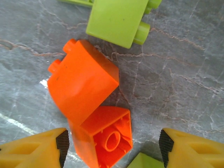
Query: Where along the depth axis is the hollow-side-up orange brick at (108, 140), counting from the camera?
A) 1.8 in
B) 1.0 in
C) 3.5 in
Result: C)
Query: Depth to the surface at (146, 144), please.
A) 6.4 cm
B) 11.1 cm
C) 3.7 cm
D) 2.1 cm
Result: B)
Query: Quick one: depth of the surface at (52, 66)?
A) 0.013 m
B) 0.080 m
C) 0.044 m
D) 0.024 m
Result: B)
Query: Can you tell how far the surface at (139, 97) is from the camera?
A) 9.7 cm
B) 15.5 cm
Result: A)
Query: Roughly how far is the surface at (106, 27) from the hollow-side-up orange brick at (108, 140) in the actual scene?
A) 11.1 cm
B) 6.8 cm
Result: B)
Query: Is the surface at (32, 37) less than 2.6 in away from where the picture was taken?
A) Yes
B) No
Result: B)
